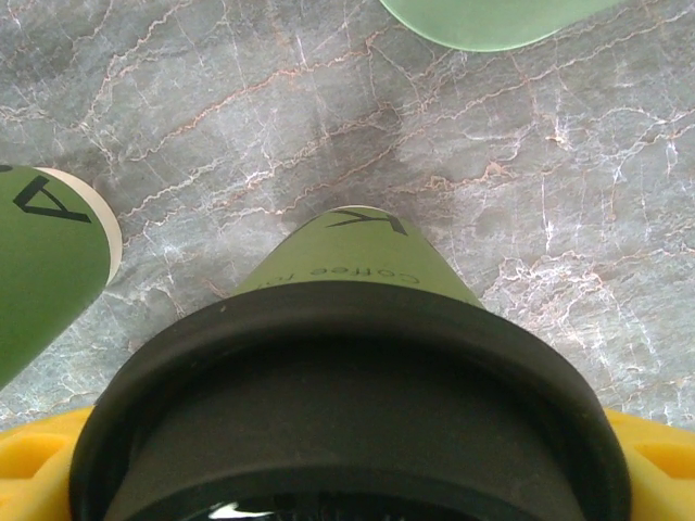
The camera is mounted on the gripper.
The distance between the camera and the surface at (384, 291) comes out to 6.0 cm.
When the surface at (635, 249) and the surface at (626, 468) are compared by distance to the camera, the closer is the surface at (626, 468).
The camera sees the surface at (80, 153) at a depth of 17.6 cm.
From the lens, the surface at (554, 314) is about 19.3 cm away.
Going straight from the surface at (384, 291) to the surface at (626, 468) covers 4.3 cm.
The straight-line distance between the surface at (80, 153) and the surface at (288, 36) is 10.0 cm.
A straight line from the surface at (554, 314) to the surface at (58, 264) would be 20.0 cm long.
The z-distance from the camera to the surface at (58, 264) is 14.3 cm.
